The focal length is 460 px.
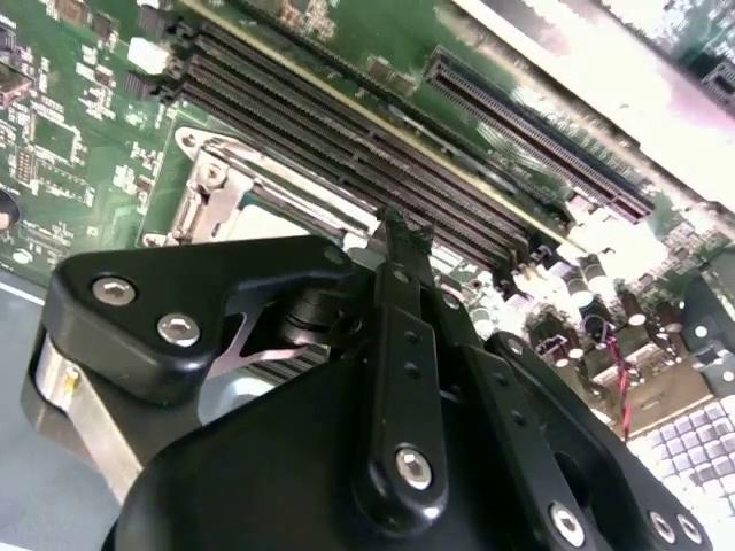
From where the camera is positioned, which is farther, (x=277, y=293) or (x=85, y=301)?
(x=277, y=293)

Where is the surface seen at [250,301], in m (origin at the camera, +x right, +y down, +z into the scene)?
(-0.023, 0.006, 0.093)

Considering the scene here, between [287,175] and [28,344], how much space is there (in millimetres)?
148

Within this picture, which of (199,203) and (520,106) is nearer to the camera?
(520,106)

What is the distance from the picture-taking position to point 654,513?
77mm

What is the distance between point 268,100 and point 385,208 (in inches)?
2.06

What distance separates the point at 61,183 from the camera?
18.2 cm

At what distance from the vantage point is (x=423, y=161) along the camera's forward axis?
156 millimetres

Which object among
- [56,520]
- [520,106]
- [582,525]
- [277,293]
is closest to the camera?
[582,525]

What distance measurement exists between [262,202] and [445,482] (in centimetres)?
13.2

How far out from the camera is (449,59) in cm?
13.3

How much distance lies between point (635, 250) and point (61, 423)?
18.6cm

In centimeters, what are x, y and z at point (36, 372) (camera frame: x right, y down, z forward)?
(-5.7, 1.7, 7.8)

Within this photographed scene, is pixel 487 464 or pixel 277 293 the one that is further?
pixel 277 293

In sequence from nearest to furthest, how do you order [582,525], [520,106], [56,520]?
[582,525], [520,106], [56,520]

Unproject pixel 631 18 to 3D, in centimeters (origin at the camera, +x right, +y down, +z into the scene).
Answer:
(7.3, -7.0, 12.3)

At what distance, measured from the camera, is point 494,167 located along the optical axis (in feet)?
0.514

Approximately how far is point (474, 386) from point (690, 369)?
0.468 ft

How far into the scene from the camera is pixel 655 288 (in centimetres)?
18.3

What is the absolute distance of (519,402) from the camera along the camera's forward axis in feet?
0.279

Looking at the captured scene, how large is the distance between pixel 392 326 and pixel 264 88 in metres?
0.097

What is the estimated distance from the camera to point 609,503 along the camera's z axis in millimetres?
82

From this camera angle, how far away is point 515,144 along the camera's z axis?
15.1cm
